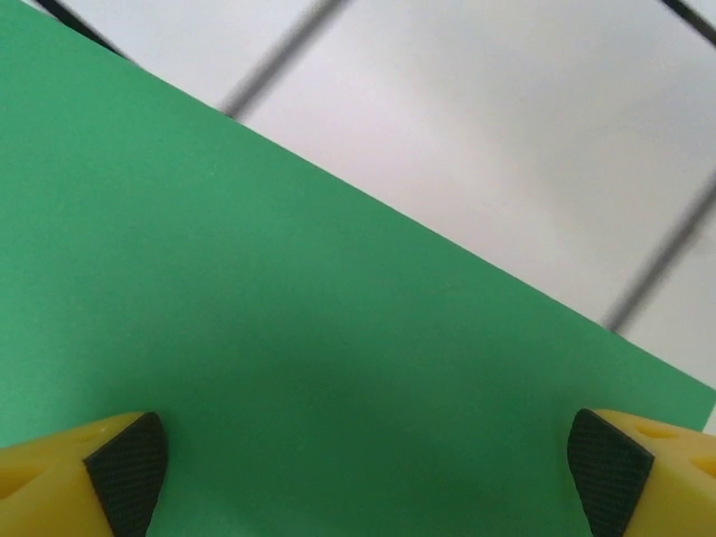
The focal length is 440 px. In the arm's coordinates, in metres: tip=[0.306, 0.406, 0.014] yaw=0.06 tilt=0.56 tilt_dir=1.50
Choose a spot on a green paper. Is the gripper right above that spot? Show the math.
Green paper: at (349, 377)
Where the gripper would land: (366, 434)
Error right in the picture ≈ -0.003 m
Error up in the picture ≈ 0.012 m
Picture right, in the arm's axes = (cos(yaw), sin(yaw)) = (cos(0.06), sin(0.06)) = (0.998, 0.060)
Picture up, in the arm's axes = (-sin(yaw), cos(yaw)) = (-0.060, 0.998)
Move = error right · picture right + error up · picture up = -0.003 · (0.998, 0.060) + 0.012 · (-0.060, 0.998) = (-0.004, 0.012) m
New position = tip + move = (0.306, 0.406) + (-0.004, 0.012) = (0.302, 0.418) m
Distance to move = √((-0.004)² + 0.012²) = 0.013 m
Lined up (within 0.02 m)? 0.013 < 0.02, so yes
